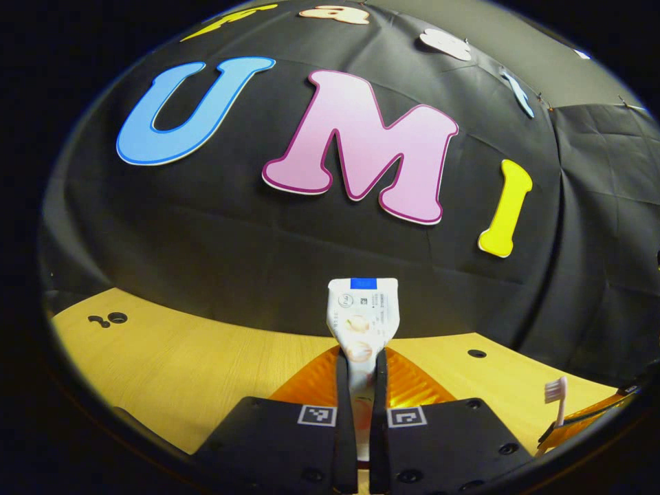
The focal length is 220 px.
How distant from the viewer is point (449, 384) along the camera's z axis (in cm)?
28.0

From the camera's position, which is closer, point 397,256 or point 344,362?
point 344,362

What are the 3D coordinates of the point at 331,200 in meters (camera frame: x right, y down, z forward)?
(0.001, -0.092, 0.372)

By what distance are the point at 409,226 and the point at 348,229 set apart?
0.123 metres

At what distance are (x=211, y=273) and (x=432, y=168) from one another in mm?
495

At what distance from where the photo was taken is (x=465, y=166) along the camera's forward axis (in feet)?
1.319

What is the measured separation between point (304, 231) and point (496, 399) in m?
0.493

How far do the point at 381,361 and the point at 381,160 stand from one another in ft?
1.217

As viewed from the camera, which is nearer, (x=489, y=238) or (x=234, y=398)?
(x=234, y=398)

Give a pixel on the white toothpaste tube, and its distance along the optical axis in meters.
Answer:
(361, 320), 0.116 meters

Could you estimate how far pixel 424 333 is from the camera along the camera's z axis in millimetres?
491

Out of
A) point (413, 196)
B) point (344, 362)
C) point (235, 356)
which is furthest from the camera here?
point (413, 196)

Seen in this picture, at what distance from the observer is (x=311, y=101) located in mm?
318

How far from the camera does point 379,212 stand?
15.41 inches

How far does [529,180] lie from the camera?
44.2 cm

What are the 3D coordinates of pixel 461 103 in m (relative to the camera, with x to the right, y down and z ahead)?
(0.309, -0.425, 0.367)

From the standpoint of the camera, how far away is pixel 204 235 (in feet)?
1.155

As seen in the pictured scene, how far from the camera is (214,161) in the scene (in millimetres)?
319
